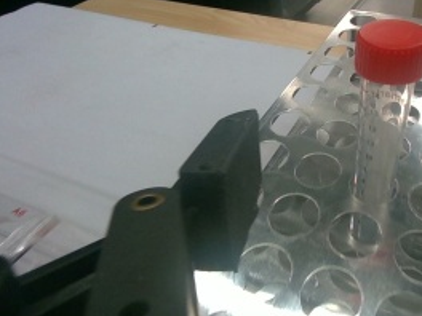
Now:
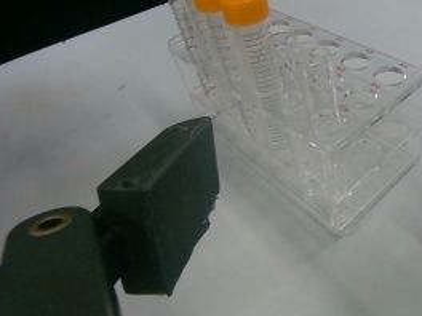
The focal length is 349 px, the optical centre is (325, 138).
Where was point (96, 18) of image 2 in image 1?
out of view
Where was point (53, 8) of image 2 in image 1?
out of view
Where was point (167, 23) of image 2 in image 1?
out of view
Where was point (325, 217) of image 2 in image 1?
out of view
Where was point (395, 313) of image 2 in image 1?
out of view
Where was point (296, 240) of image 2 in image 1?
out of view
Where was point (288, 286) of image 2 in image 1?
out of view
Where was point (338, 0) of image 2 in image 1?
[71, 68]
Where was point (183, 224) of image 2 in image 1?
on the gripper
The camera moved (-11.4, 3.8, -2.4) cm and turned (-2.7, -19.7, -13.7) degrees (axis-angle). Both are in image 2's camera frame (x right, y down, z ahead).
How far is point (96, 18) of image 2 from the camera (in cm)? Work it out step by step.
Same point in image 1: out of view, so can't triangulate
Estimated depth: about 58.4 cm
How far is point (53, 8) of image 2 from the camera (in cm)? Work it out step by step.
Same point in image 1: out of view, so can't triangulate
Estimated depth: about 54.1 cm
